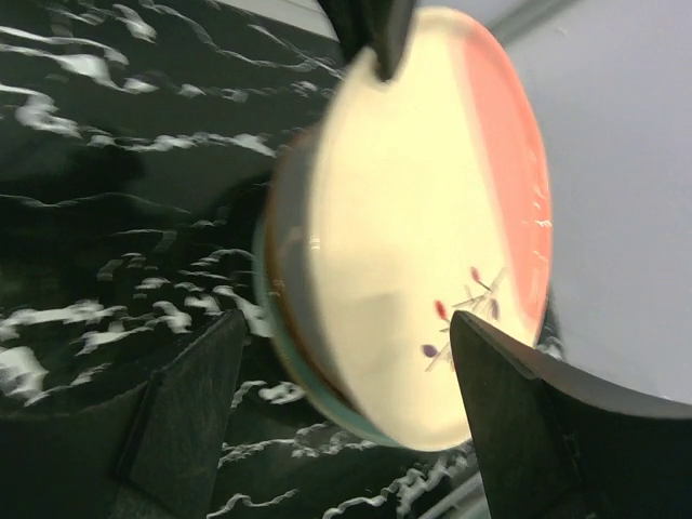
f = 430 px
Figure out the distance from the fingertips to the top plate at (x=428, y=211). 7.5 cm
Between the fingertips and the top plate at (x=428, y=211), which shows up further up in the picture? the top plate at (x=428, y=211)
